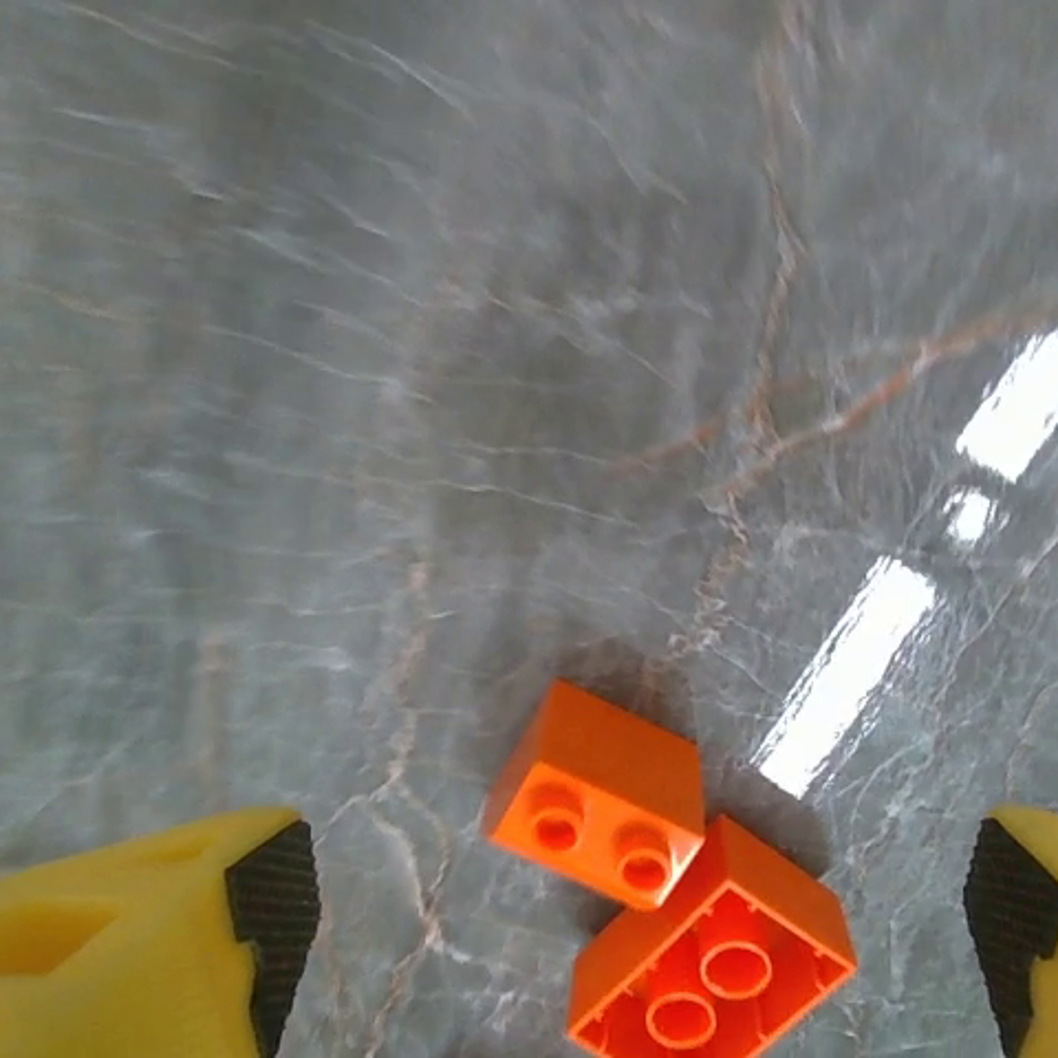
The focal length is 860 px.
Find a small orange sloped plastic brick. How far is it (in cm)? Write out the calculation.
Pixel: (591, 799)
Endpoints: (567, 875), (643, 719)
Size in pixels = √((643 − 567)² + (875 − 719)²) = 174 px
True size ≈ 3.1 cm
Depth = focal length × true size / size in pixels = 860 × 3.1 / 174 = 15.3 cm
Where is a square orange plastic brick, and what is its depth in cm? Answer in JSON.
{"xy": [713, 966], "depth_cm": 16.0}
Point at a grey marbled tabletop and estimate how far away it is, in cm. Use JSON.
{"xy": [364, 331], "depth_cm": 14.6}
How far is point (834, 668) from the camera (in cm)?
16.3
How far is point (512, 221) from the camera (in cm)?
14.0
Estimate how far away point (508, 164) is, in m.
0.138
